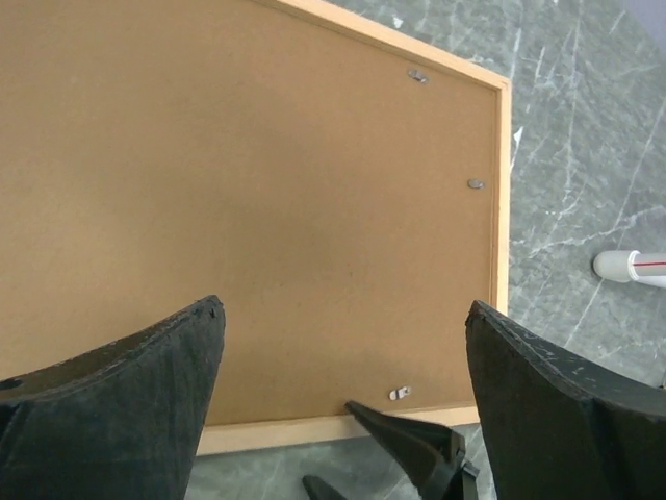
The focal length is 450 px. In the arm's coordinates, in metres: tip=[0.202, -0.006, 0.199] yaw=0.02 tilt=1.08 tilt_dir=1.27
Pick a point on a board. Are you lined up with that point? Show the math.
Board: at (242, 150)
Going straight down, the gripper lands at: (211, 300)
Offset right in the picture ≈ 0.016 m
Offset up in the picture ≈ 0.110 m
Picture right, in the arm's axes = (cos(yaw), sin(yaw)) = (cos(0.02), sin(0.02)) = (1.000, 0.020)
Picture up, in the arm's axes = (-sin(yaw), cos(yaw)) = (-0.020, 1.000)
Move = offset right · picture right + offset up · picture up = 0.016 · (1.000, 0.020) + 0.110 · (-0.020, 1.000) = (0.014, 0.110) m
Target = tip + move = (0.202, -0.006) + (0.014, 0.110) = (0.216, 0.104) m
Length of the move = √(0.014² + 0.110²) = 0.111 m
Lined up (within 0.02 m)? 0.111 ≥ 0.02, so no
